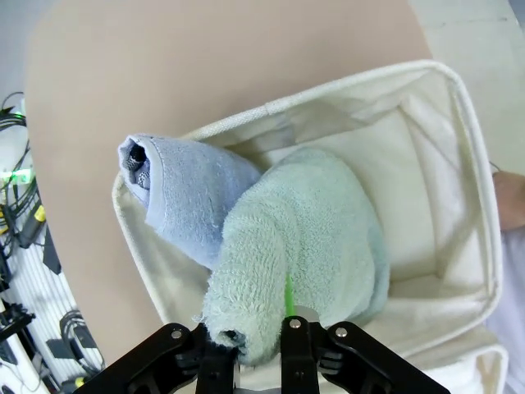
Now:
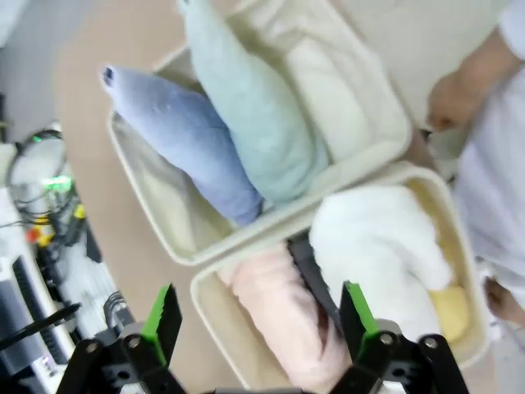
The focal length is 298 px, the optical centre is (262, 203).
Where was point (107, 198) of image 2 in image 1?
[82, 232]
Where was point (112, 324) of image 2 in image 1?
[68, 338]
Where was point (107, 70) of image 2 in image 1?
[135, 147]
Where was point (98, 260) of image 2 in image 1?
[57, 271]
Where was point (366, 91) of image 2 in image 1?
[448, 210]
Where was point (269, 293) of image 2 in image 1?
out of view
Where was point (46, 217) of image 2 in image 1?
[0, 211]
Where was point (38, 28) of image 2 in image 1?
out of view
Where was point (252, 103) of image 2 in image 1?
[354, 242]
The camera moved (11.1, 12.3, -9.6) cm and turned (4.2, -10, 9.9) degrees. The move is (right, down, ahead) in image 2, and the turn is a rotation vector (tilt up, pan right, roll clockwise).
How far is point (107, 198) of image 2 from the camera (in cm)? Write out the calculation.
Same point in image 1: (82, 232)
Lens distortion: too large to triangulate
Depth ≈ 52.1 cm
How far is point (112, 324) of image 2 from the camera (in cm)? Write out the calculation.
Same point in image 1: (68, 338)
Lens distortion: too large to triangulate
Depth ≈ 75.7 cm
